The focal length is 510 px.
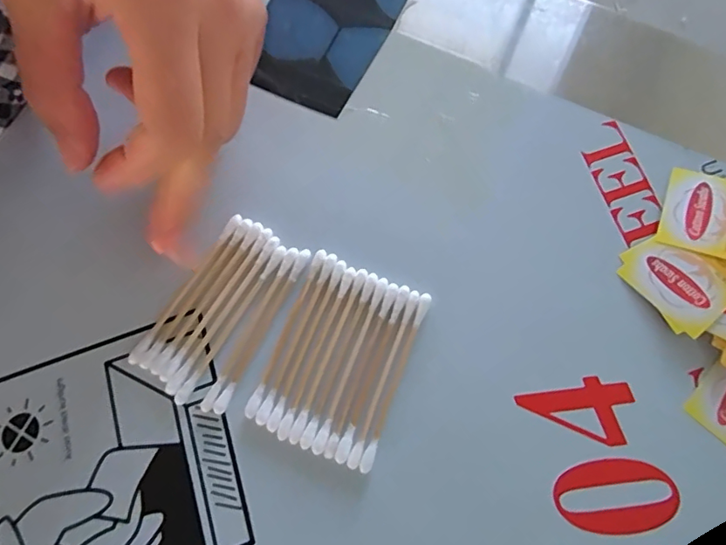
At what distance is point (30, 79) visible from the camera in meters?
0.175

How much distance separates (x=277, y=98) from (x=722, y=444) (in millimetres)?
235

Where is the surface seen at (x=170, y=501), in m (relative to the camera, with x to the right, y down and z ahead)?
(-0.071, 0.084, 0.193)

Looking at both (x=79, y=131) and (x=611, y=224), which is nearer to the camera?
(x=79, y=131)

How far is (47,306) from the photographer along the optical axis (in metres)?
0.259

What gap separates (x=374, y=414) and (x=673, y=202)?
0.156m

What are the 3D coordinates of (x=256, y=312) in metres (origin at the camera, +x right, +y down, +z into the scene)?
(-0.043, 0.016, 0.209)

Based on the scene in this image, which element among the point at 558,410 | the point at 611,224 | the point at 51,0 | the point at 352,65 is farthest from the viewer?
the point at 352,65

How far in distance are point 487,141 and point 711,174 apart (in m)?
0.099

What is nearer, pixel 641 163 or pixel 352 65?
pixel 641 163

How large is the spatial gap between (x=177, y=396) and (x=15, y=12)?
13.9 cm

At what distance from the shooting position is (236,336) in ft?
0.683

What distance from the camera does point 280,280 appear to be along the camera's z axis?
211mm

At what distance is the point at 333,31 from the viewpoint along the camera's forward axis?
250mm

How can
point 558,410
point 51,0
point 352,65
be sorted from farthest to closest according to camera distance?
point 352,65, point 558,410, point 51,0

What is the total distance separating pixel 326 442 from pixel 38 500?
108 mm

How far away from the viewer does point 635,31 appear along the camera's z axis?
24.1 centimetres

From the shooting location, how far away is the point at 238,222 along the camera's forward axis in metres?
0.219

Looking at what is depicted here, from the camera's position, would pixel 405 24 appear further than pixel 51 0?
Yes

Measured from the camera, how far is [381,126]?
0.764 feet

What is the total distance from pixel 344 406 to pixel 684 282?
14.6 cm

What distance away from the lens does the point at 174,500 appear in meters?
0.193

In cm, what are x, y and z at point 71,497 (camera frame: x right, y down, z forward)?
(-10.7, 8.3, 19.6)
